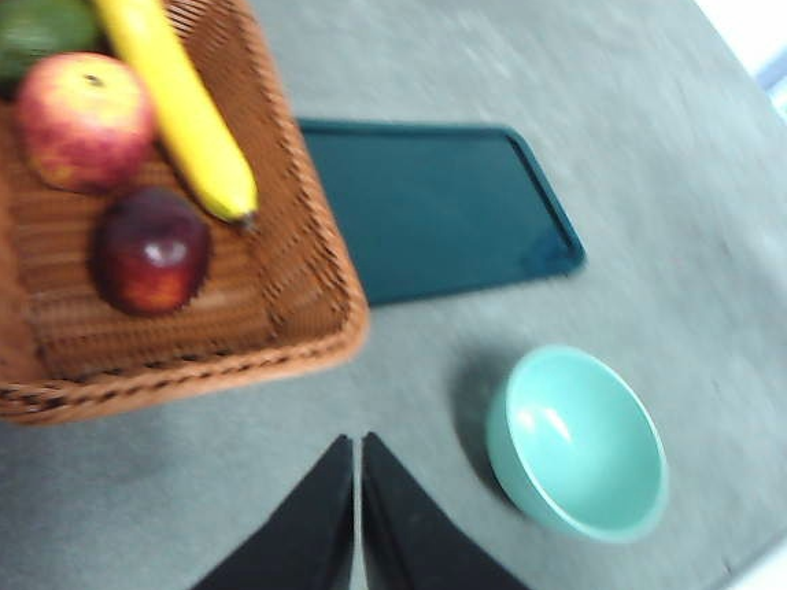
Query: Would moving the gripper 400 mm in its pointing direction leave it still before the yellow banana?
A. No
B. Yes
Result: A
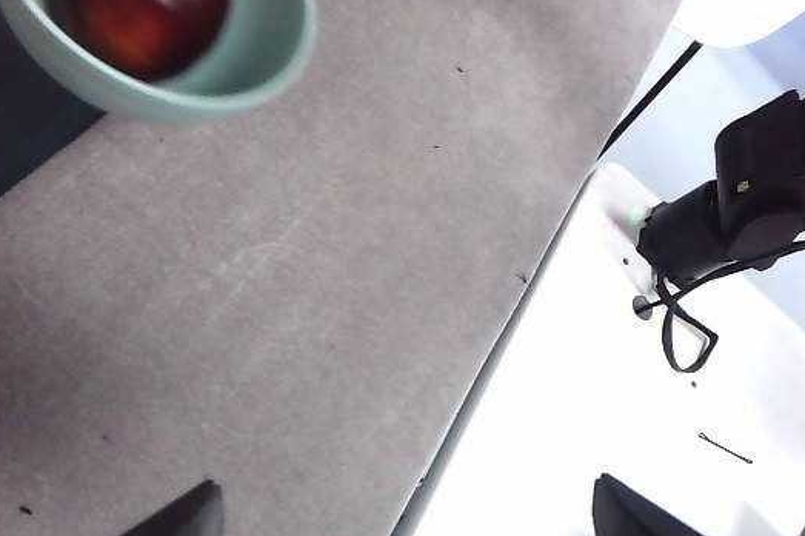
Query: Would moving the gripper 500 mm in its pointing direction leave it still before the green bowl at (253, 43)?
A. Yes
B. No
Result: B
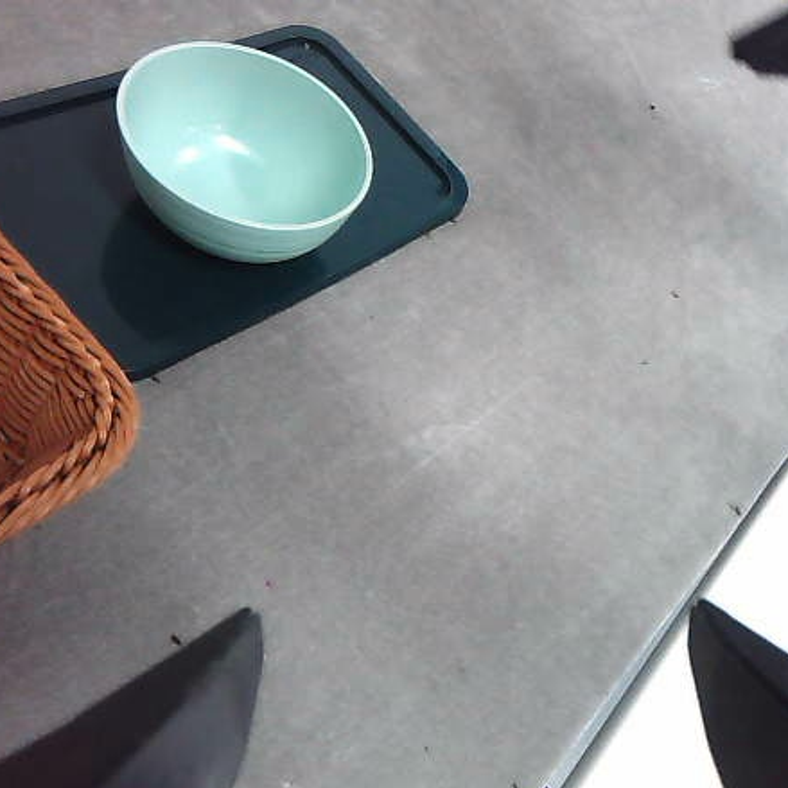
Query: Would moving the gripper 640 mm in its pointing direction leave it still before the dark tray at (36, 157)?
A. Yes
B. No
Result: B
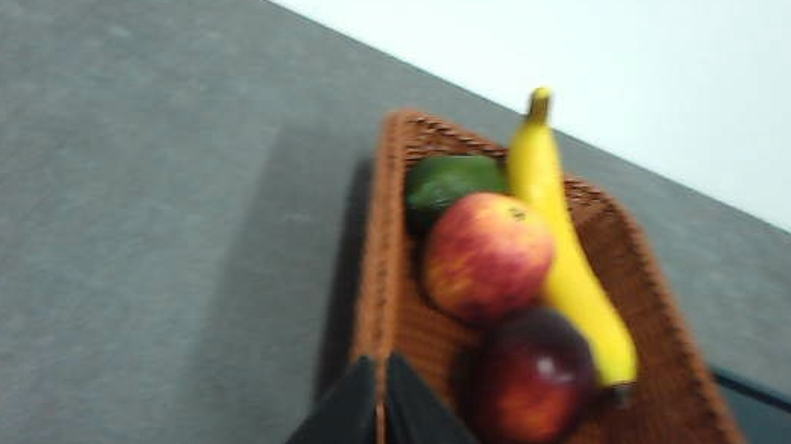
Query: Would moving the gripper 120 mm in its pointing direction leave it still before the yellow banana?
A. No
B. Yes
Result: B
